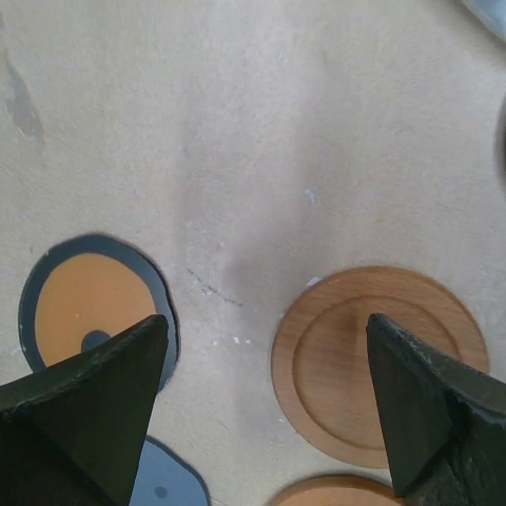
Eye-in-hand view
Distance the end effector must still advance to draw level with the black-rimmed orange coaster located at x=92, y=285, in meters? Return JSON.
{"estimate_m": 0.038}
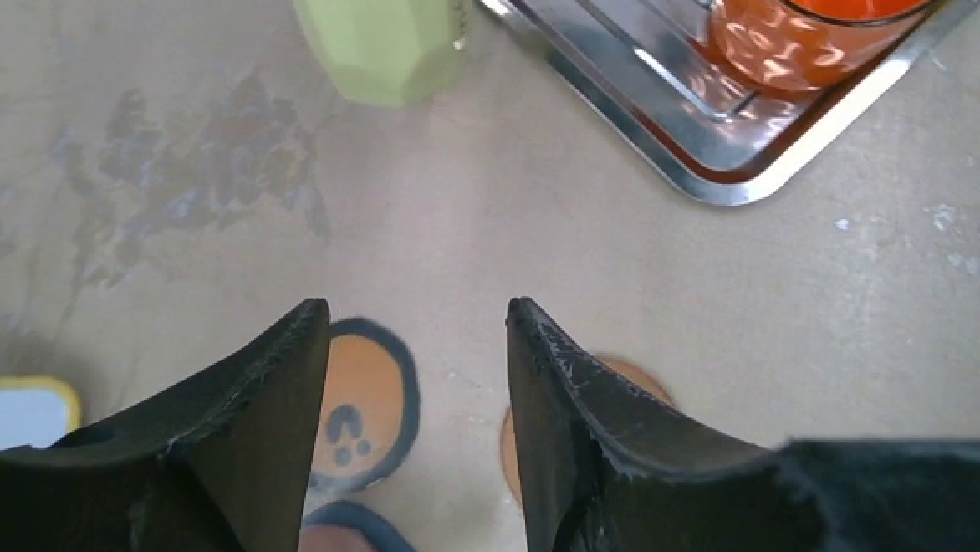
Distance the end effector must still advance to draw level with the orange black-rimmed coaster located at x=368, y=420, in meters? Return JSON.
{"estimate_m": 0.067}
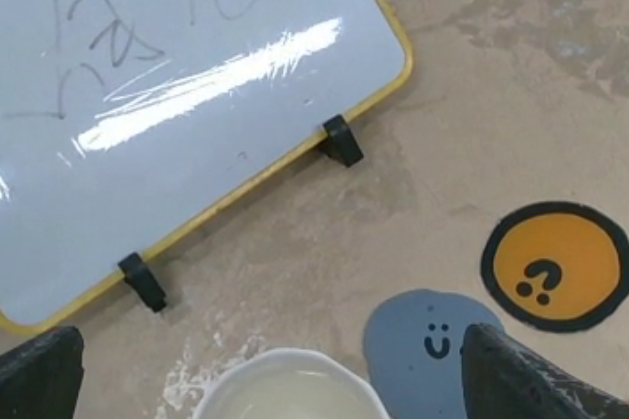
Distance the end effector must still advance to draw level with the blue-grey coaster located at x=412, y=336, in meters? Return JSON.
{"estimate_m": 0.144}
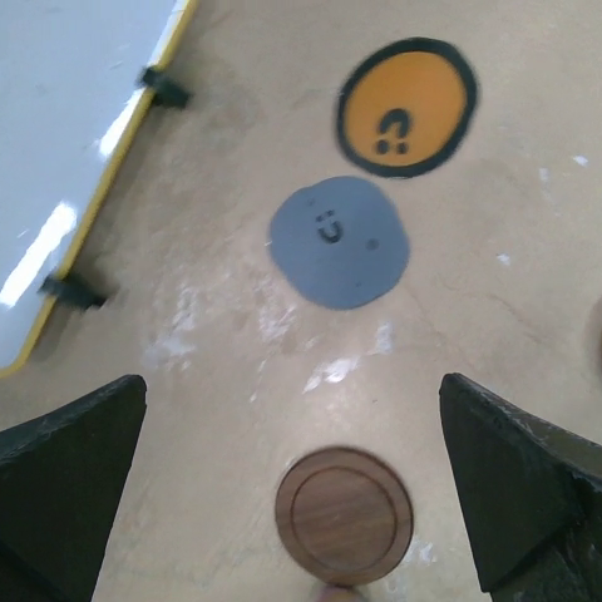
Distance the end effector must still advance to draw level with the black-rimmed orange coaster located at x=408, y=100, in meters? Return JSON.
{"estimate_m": 0.216}
